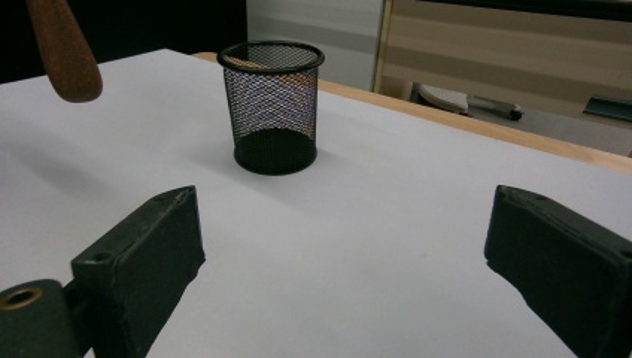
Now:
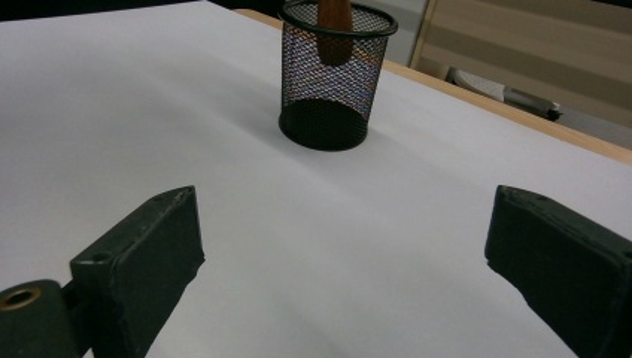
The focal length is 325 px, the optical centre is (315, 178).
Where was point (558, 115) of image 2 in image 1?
[520, 115]
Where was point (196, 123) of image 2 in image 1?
[157, 163]
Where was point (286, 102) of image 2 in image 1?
[237, 134]
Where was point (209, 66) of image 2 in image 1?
[169, 109]
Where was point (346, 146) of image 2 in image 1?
[297, 169]
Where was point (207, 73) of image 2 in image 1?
[168, 116]
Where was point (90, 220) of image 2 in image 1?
[56, 264]
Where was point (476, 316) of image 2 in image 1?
[415, 305]
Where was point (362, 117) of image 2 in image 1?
[310, 140]
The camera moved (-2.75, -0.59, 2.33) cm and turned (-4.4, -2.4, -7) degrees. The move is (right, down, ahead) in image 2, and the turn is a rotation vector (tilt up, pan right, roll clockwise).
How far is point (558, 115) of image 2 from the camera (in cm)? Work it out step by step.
In image 1: (520, 115)
Lens distortion: small
With the camera's turn undone = (520, 115) rotated by (4.4, 2.4, 7) degrees = (551, 114)
Shift in x = 551 − 558 = -7 px, too small to triangulate
Depth ≈ 179.3 cm
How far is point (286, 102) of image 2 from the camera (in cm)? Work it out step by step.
In image 1: (237, 134)
Lens distortion: small
With the camera's turn undone = (237, 134) rotated by (4.4, 2.4, 7) degrees = (258, 100)
Shift in x = 258 − 286 = -28 px
Pixels from centre = 258 − 315 = -57 px
Depth = (focal length × move right − pixels from centre × move ahead) ÷ shift = (325 × (-2.75) − (-57) × 2.33) ÷ (-28) = (-893.75 − (-132.81)) ÷ (-28) = -760.94 ÷ (-28) = 27.2 cm
